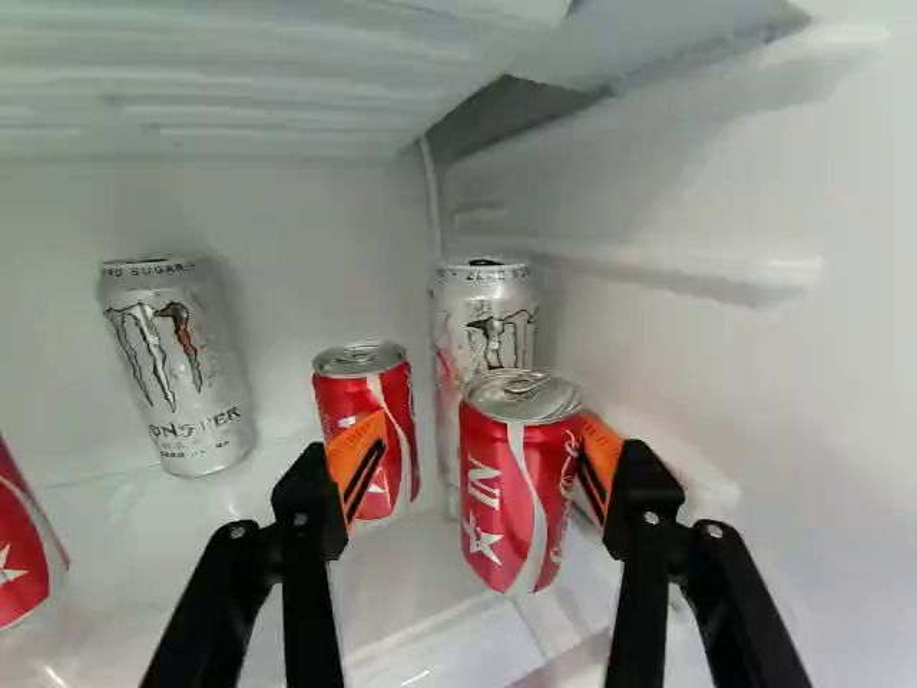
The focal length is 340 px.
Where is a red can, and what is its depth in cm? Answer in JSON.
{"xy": [520, 416], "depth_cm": 14.1}
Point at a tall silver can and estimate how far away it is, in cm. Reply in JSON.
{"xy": [161, 301], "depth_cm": 20.7}
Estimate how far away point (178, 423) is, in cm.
23.2
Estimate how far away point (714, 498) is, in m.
0.14
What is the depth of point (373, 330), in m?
0.33
